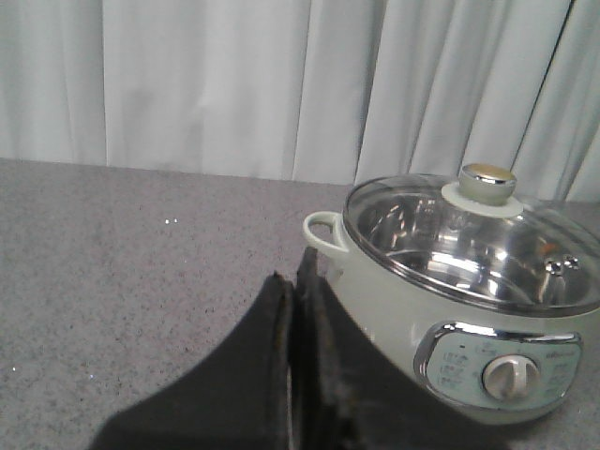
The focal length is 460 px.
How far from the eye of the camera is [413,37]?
2.367 ft

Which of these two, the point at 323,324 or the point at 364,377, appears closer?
the point at 364,377

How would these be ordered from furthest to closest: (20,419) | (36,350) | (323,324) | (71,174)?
1. (71,174)
2. (36,350)
3. (20,419)
4. (323,324)

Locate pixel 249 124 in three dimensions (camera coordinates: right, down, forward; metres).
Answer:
(-0.086, -0.134, 0.772)

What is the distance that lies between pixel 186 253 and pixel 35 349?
20.0 centimetres

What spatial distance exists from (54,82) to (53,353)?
0.463 m

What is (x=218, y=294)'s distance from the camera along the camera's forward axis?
0.515m

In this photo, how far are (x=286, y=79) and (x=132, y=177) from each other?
0.985 ft

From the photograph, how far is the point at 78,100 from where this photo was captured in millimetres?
725

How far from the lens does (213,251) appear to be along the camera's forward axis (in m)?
0.592

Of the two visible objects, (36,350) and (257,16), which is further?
(257,16)

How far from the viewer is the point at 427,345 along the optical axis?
13.58 inches

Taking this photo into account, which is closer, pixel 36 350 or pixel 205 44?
pixel 36 350

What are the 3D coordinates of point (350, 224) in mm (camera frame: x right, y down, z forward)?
(43, 18, 403)

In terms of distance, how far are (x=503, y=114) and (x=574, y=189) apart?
22.8 cm

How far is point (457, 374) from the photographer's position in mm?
341

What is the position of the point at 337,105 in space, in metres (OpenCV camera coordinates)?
(0.062, -0.164, 0.762)

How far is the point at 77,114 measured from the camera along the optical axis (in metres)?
0.736

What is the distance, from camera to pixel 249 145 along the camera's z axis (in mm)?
791

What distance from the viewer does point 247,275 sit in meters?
0.555

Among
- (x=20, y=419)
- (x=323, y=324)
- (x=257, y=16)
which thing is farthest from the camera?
(x=257, y=16)

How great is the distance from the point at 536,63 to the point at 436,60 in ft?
0.531

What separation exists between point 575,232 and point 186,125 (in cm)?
57.7
